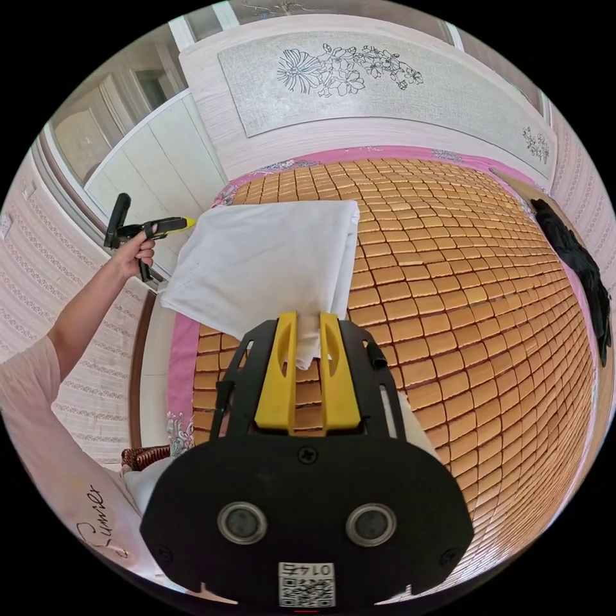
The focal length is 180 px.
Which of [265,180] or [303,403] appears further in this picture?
[265,180]

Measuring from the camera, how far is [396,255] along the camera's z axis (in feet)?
0.70

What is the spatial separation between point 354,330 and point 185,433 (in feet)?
0.79

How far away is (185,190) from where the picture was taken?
1.818 ft

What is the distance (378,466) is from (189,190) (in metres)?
0.93

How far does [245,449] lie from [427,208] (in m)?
0.37

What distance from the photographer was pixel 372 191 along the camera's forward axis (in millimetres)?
278

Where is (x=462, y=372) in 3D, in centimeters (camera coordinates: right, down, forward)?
(16.2, 6.2, 14.3)

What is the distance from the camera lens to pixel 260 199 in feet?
1.05

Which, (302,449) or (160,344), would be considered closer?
(302,449)

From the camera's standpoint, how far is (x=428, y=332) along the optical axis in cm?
16.8

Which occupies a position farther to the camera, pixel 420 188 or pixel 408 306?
pixel 420 188

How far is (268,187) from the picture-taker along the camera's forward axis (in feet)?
1.12

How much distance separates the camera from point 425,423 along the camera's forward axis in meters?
0.13

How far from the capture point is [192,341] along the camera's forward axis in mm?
217

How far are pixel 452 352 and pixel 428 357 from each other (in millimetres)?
31

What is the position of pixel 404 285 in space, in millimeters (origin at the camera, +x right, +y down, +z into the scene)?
(112, -33, 192)

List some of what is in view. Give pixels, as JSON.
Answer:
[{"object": "folded white short-sleeved shirt", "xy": [269, 263]}]
